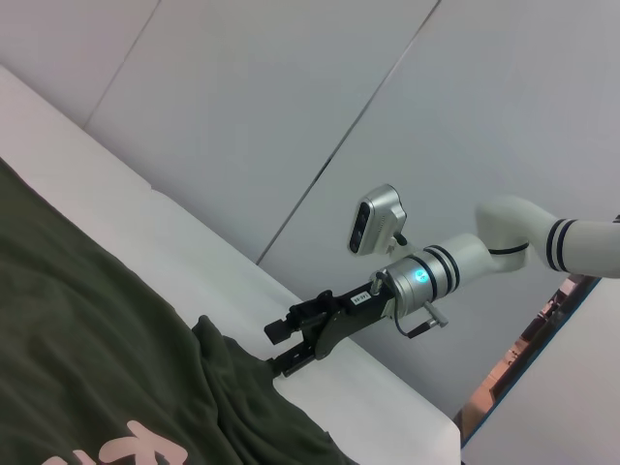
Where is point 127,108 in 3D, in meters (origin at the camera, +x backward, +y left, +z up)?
(-0.990, 0.294, 0.215)

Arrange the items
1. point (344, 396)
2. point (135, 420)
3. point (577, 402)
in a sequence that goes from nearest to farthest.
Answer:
point (135, 420) < point (344, 396) < point (577, 402)

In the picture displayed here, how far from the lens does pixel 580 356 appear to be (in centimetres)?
208.4

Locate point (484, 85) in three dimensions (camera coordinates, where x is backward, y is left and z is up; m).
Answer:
(-0.850, -0.259, 0.216)

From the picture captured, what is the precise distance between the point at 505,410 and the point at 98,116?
1789 millimetres

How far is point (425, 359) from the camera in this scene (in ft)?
2.94

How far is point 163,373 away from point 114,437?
0.317 feet

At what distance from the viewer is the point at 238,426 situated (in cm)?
44.6

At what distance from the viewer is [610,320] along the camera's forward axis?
204.6 cm

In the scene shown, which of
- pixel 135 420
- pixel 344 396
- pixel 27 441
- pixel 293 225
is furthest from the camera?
pixel 293 225

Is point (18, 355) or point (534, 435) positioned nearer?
point (18, 355)

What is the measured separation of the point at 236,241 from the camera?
957 millimetres

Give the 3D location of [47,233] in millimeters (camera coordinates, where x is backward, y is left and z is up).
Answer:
(-551, 237, 3)

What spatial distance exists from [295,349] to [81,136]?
0.57m

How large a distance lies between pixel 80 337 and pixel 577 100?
715mm

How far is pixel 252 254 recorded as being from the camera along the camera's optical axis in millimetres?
952

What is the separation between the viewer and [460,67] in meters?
0.86

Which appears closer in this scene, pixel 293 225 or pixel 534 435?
pixel 293 225

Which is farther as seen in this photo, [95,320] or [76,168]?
[76,168]

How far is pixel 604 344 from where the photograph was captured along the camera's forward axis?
2.05 meters

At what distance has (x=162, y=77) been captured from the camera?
0.97 metres

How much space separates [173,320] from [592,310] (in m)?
1.95

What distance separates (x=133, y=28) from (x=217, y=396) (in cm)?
72.6
